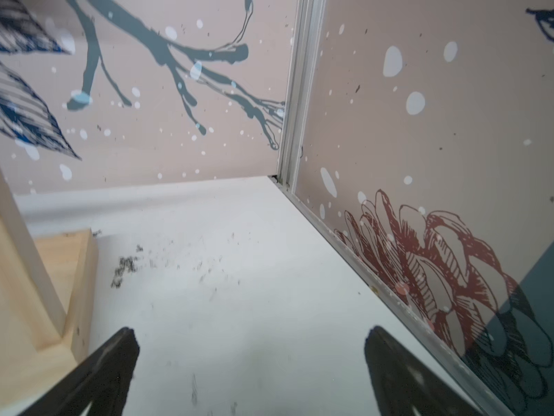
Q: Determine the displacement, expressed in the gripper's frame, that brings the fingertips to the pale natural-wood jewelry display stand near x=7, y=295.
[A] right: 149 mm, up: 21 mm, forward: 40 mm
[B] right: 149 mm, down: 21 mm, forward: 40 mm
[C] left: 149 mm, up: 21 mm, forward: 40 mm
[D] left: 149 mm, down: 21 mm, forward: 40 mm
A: [D] left: 149 mm, down: 21 mm, forward: 40 mm
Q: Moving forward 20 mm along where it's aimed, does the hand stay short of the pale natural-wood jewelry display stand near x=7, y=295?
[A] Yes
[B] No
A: [A] Yes
